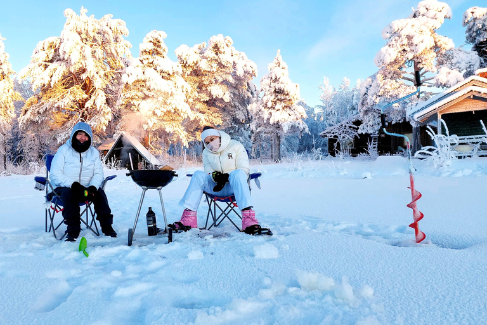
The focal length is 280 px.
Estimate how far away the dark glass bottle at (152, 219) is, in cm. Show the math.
Edges: (149, 206), (153, 236)
Physical size ≈ 29.8 cm
Size in the image = √((153 - 149)² + (236 - 206)²) = 30 px
Depth = focal length × physical size / size in the image = 280 × 29.8 / 30 = 278.1 cm
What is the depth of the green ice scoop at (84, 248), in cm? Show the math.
Edges: (83, 237), (86, 257)
Physical size ≈ 16.7 cm
Size in the image = √((86 - 83)² + (257 - 237)²) = 20 px
Depth = focal length × physical size / size in the image = 280 × 16.7 / 20 = 233.8 cm
